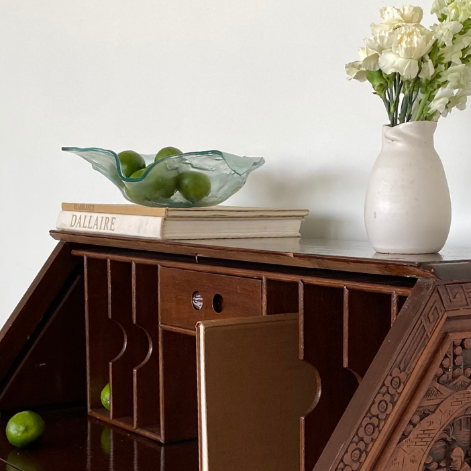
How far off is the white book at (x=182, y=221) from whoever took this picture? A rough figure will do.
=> 220 centimeters
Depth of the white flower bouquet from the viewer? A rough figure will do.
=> 186 centimeters
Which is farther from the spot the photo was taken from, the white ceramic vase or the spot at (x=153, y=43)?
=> The spot at (x=153, y=43)
